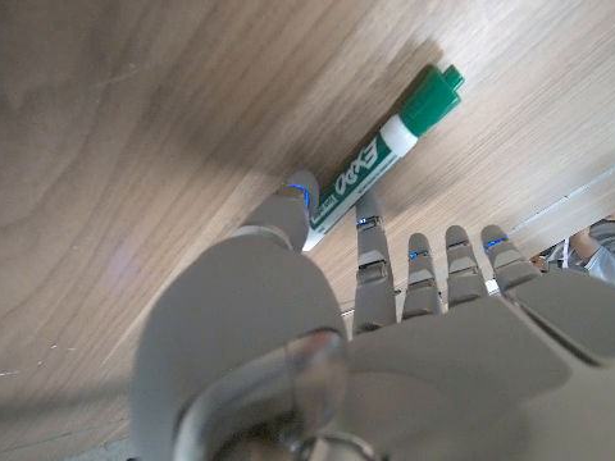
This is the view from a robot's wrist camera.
The direct distance between point 481,190 and the green-capped white dry-erase marker near 381,151 works out to 14.6 centimeters.
Out of the green-capped white dry-erase marker near 381,151 and point 481,190, the one further from the camera is point 481,190.
Of point 128,153 and point 588,167, nearest the camera position is point 128,153.
Between point 229,81 and point 331,131, the more distant from the lens is point 331,131.
The camera's distance to point 445,211 comes out to 24.2 centimeters.
The straight-line distance between point 229,81 and point 588,167 is 34.3 centimeters.
Taking depth into account, point 281,133 and point 128,153 are 5.9 centimeters apart.
